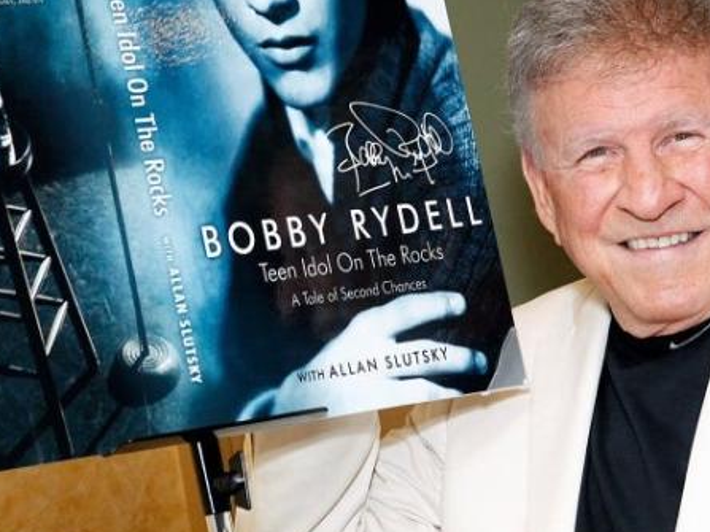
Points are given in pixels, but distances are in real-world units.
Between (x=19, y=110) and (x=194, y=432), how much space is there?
27 centimetres

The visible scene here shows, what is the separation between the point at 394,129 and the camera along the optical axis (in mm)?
1481

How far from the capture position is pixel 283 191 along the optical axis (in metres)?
1.42

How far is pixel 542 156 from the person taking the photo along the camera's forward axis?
160 centimetres

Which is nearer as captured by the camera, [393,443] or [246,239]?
[246,239]

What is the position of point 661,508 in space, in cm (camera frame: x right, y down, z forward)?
(27, 21, 153)

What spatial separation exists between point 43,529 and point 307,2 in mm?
684

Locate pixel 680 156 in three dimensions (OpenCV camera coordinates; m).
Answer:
(0.28, -0.09, 1.52)

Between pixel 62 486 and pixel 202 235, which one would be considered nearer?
pixel 202 235

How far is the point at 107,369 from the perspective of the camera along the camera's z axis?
131 cm

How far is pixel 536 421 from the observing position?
1.66 metres

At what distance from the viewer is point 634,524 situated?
154 centimetres

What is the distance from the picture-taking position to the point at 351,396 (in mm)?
1412

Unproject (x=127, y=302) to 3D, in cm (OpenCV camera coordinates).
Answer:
(-17, 3, 133)

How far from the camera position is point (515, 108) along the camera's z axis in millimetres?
1635

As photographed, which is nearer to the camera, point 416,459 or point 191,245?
point 191,245

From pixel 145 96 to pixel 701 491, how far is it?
22.1 inches

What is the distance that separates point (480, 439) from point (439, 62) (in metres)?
0.38

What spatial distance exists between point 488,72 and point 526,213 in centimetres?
18

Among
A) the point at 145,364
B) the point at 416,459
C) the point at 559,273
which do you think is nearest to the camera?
the point at 145,364

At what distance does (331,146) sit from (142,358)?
0.25m

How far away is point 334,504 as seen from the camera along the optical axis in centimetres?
164

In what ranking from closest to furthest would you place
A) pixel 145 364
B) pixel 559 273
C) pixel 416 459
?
1. pixel 145 364
2. pixel 416 459
3. pixel 559 273
